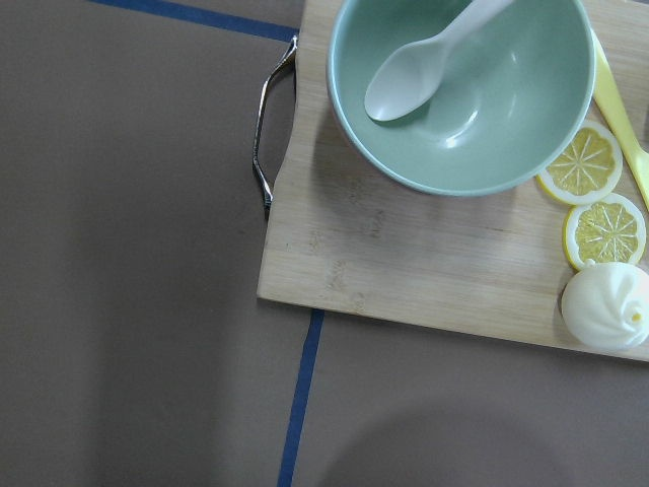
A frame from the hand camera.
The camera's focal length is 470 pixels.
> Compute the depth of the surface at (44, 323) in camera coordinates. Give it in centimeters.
31.3
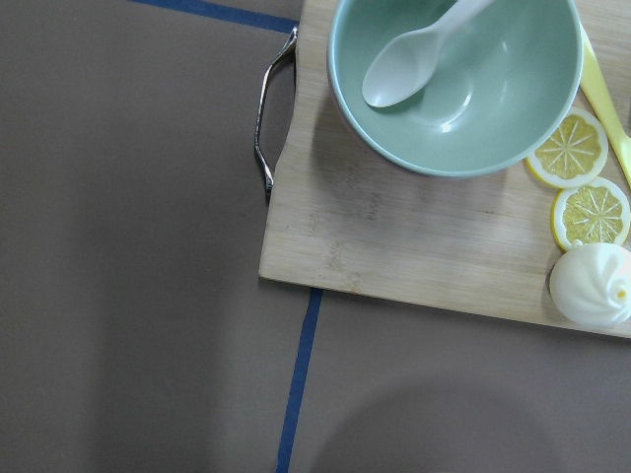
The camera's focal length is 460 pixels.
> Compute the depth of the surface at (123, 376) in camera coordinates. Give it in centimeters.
32.3
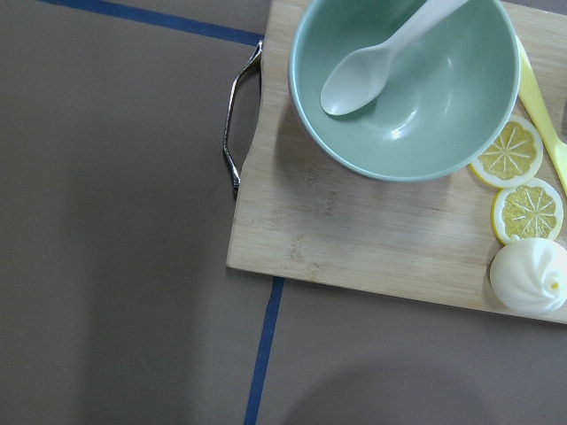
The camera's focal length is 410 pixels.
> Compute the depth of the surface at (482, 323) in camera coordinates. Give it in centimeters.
33.1
